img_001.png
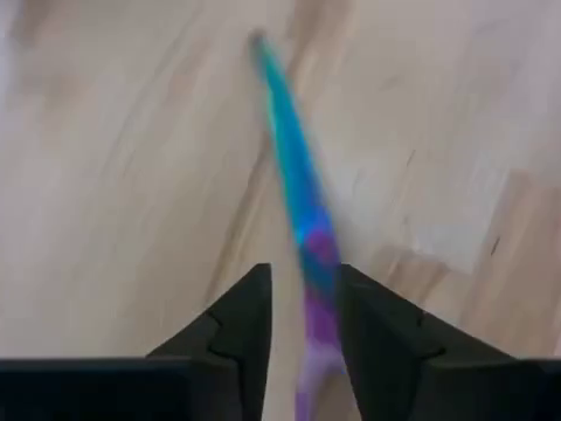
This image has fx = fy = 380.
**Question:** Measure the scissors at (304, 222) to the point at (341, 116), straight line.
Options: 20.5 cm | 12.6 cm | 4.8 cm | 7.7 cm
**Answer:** 4.8 cm

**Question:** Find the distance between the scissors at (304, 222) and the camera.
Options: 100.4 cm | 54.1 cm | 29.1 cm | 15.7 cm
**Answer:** 15.7 cm

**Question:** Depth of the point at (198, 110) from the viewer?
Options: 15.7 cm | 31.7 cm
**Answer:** 15.7 cm

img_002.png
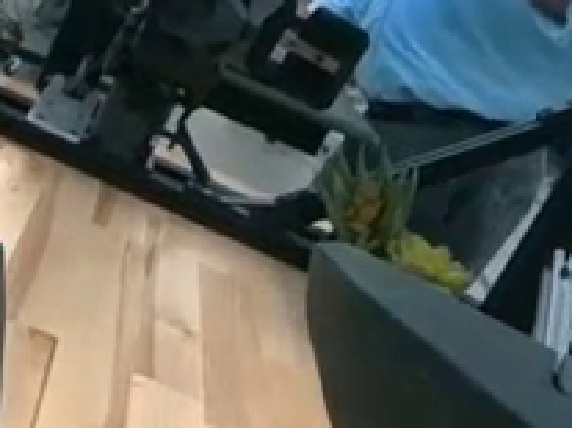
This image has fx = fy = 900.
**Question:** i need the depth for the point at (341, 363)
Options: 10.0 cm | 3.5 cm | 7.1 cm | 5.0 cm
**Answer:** 10.0 cm

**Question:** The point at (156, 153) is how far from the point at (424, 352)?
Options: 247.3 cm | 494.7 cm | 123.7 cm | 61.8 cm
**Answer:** 61.8 cm

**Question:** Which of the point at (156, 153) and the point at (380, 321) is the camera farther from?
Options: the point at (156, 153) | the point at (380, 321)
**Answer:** the point at (156, 153)

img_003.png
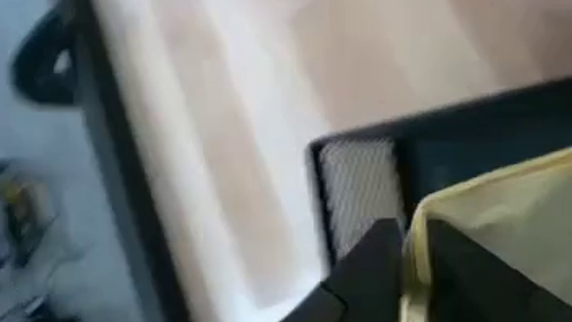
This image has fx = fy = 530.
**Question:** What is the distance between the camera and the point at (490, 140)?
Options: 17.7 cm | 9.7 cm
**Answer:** 17.7 cm

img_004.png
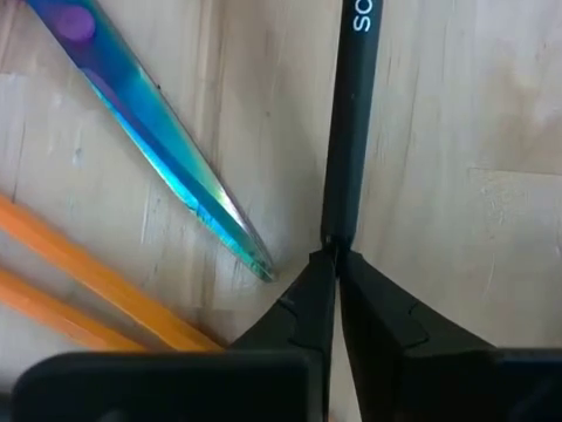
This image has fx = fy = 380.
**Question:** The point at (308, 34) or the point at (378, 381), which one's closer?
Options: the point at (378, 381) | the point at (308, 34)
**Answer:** the point at (378, 381)

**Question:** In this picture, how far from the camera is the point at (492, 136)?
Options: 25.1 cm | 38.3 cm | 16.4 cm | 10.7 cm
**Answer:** 10.7 cm

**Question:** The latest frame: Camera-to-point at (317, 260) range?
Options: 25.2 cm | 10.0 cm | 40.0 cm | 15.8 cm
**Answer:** 10.0 cm

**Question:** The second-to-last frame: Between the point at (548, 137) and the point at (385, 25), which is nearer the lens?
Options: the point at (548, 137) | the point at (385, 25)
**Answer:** the point at (548, 137)

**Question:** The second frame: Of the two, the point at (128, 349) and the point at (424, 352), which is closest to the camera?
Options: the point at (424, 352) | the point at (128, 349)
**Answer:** the point at (424, 352)

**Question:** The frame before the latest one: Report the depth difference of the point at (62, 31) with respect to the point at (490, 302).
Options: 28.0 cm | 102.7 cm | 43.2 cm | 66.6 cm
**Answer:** 28.0 cm

